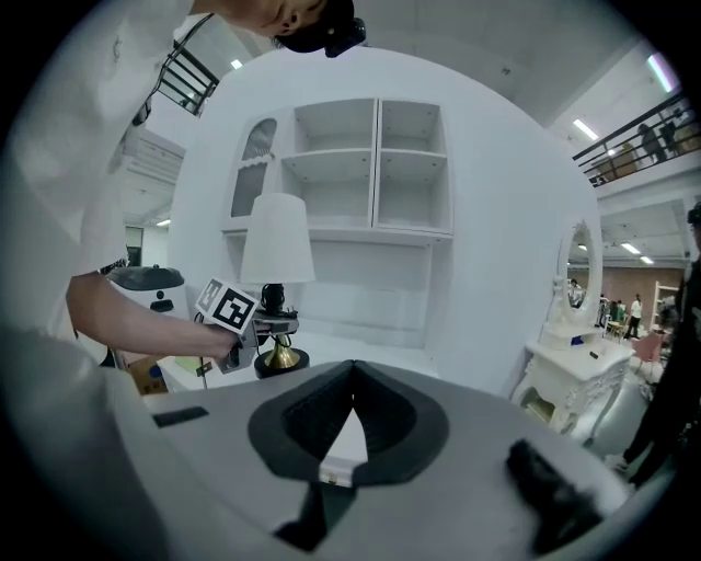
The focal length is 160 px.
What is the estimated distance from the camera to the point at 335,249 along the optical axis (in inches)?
33.20

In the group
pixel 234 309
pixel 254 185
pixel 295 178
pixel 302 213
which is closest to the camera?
pixel 234 309

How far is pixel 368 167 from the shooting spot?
25.88 inches

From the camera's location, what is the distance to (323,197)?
0.827 meters

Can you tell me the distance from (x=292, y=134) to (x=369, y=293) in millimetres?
899

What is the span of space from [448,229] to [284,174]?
726 millimetres

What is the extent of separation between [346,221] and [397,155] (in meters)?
0.389

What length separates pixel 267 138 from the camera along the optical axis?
0.600m

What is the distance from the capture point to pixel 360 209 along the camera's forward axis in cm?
80.1

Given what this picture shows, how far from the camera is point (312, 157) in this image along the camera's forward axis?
602 millimetres

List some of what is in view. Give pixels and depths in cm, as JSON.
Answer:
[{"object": "lamp", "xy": [276, 258], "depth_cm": 27.7}]

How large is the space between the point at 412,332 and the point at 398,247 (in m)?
0.436

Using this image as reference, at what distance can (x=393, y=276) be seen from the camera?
802 millimetres

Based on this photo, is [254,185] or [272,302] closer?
[272,302]

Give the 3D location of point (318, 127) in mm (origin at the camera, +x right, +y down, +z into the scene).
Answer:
(-189, -844, 730)

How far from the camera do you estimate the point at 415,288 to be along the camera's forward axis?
787mm

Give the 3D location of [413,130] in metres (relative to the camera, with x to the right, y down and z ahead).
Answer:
(0.329, -0.787, 0.682)

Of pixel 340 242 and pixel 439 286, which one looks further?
pixel 340 242
